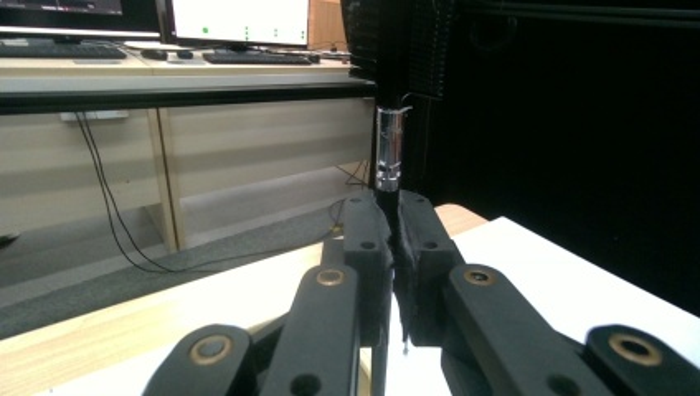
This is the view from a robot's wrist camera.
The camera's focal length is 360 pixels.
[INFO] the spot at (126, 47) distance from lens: 137.7 centimetres
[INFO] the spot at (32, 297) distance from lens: 119.2 centimetres
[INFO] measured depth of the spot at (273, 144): 155.3 centimetres
